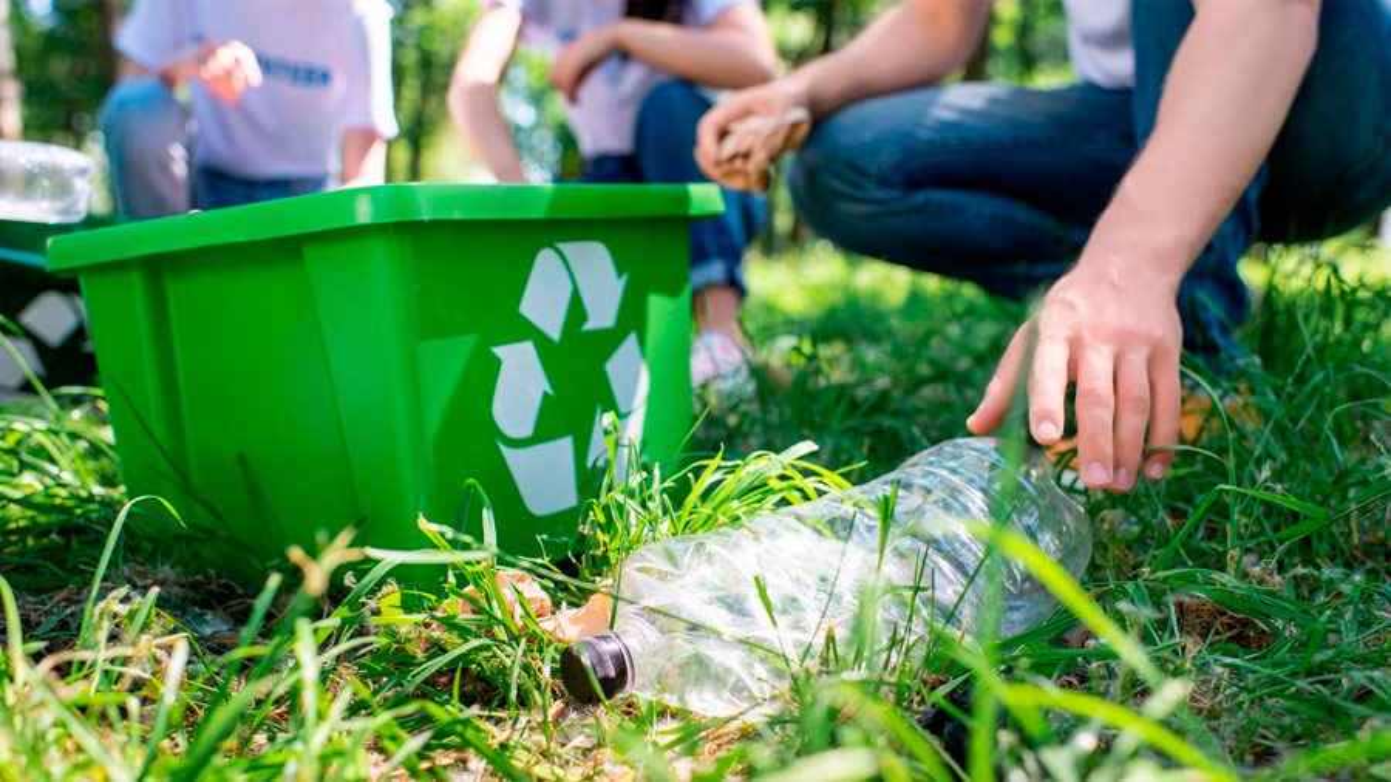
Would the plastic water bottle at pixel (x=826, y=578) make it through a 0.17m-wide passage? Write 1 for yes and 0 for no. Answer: 1
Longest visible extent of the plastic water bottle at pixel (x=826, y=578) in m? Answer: ~0.322m.
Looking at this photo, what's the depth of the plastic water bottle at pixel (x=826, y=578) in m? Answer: ~0.860m.
